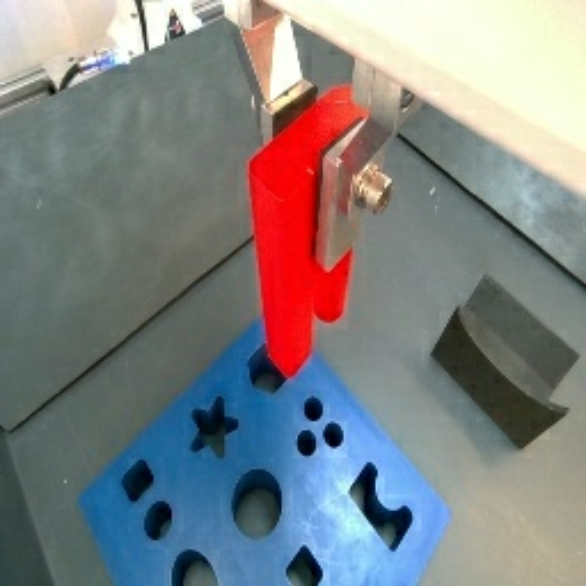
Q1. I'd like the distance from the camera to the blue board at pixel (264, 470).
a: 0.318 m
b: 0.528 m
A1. a

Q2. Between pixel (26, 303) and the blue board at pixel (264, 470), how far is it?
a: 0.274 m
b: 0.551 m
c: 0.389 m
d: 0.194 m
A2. a

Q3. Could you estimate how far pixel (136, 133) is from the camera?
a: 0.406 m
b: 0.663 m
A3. a

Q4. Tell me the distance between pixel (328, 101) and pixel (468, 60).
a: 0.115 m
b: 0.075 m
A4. b

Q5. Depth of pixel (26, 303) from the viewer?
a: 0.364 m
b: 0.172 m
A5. a

